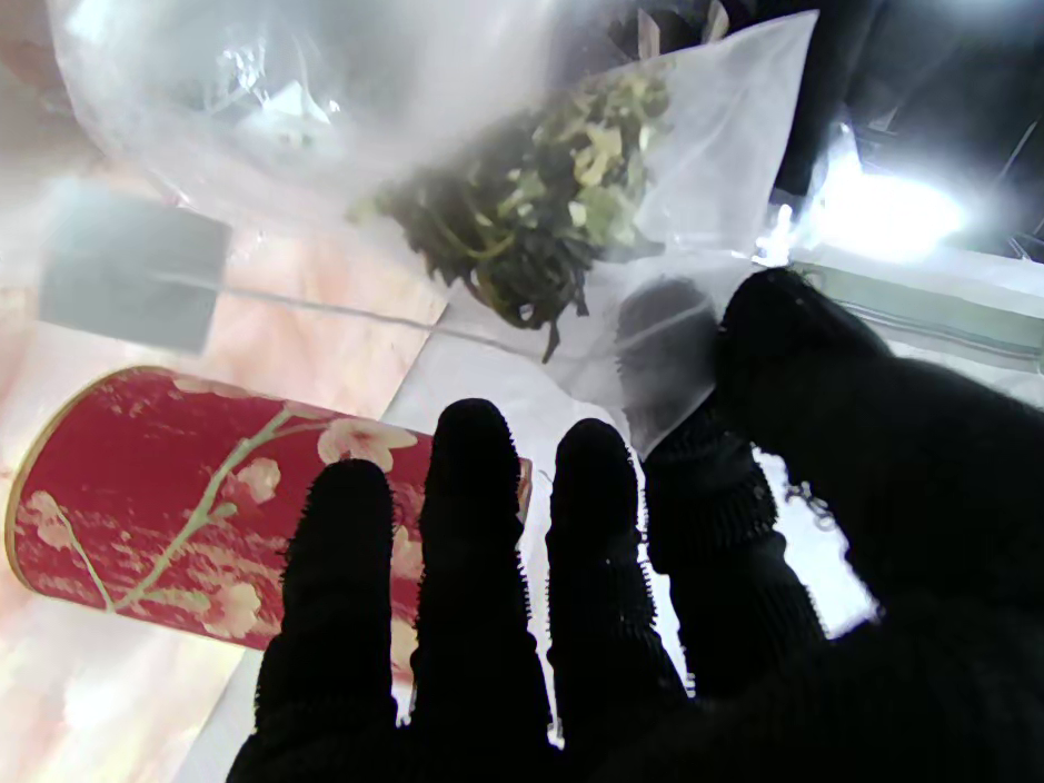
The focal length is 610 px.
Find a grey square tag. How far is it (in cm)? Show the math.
Location: (132, 279)
Opposite edges: (115, 338), (150, 198)
Size in pixels = √((150 − 115)² + (338 − 198)²) = 144 px
Real size ≈ 6.1 cm
Depth = focal length × real size ÷ size in pixels = 610 × 6.1 ÷ 144 = 25.8 cm
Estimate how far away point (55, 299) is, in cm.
22.1
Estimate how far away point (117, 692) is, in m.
0.305
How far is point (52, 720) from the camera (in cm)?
26.5
